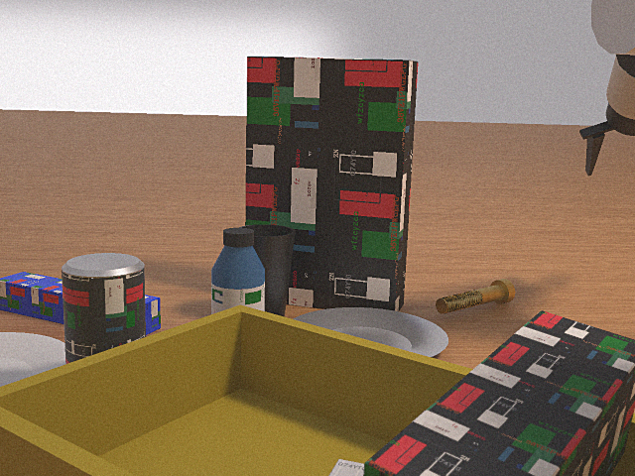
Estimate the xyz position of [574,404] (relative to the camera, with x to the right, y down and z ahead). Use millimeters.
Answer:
(123, 79, 348)

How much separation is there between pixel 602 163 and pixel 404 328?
6.905 feet

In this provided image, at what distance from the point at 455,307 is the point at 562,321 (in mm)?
439

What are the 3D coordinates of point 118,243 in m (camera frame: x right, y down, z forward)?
(-0.325, 0.009, 1.191)

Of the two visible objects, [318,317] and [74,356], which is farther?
[318,317]

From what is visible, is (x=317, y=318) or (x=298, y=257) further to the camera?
(x=298, y=257)

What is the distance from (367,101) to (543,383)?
0.512 meters

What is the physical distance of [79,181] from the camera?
1.820 meters

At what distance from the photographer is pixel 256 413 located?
0.605 m

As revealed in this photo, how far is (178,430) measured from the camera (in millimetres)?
571

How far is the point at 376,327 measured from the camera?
81.7 centimetres

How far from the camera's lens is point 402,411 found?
0.551 meters

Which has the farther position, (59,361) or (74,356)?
(59,361)

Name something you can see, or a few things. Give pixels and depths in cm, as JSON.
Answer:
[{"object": "box", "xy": [333, 173], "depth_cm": 84.9}, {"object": "bolt", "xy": [477, 297], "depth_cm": 89.1}]

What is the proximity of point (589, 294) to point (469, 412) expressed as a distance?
719mm

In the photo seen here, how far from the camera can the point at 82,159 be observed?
227.7 centimetres

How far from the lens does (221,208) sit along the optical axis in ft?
4.998

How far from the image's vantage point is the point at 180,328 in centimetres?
58.9
